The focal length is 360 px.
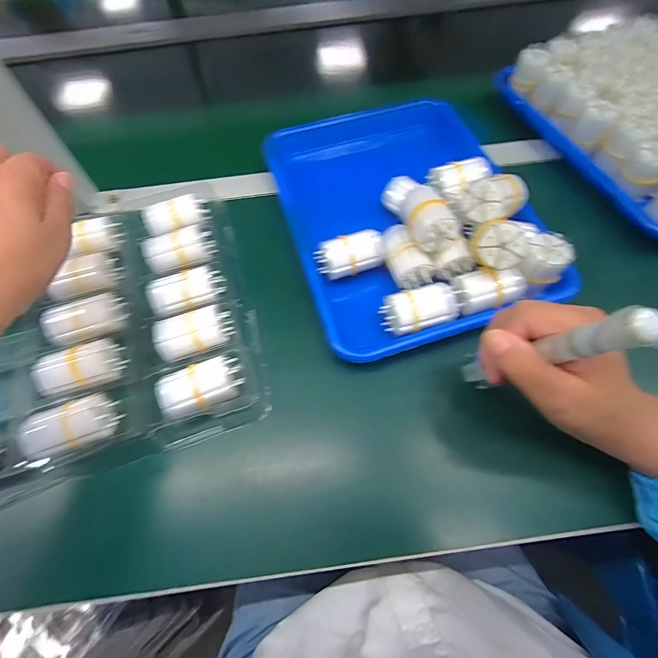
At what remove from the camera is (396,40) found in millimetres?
1435

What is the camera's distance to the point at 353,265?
35.6 centimetres

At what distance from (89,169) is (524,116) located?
1.50 m

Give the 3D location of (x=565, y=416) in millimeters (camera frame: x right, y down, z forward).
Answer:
(143, 53, 217)

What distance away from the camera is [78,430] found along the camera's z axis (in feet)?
0.94

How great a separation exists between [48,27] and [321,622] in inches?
83.99

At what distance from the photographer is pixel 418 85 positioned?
1.50 metres

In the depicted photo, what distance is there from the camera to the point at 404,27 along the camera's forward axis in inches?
54.20

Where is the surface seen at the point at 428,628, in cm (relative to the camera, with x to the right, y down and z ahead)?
(8.3, 24.9, 29.8)

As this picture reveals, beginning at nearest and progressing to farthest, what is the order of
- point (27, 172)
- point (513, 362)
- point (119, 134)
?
point (513, 362), point (27, 172), point (119, 134)

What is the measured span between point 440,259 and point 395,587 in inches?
12.12

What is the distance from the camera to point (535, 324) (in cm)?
22.1

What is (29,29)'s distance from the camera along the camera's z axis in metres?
1.40

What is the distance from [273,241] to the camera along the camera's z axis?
470mm

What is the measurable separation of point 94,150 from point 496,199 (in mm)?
1541

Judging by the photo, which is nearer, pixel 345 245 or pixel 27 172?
pixel 27 172

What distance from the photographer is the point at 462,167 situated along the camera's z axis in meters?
0.39

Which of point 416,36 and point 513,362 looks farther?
point 416,36

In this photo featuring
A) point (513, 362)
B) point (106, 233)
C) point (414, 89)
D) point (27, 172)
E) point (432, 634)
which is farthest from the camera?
point (414, 89)

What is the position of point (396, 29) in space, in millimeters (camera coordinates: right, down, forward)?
(265, -1175, 1409)

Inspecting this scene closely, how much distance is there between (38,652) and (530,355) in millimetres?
651

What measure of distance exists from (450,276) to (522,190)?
0.10 meters

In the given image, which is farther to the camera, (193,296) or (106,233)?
(106,233)
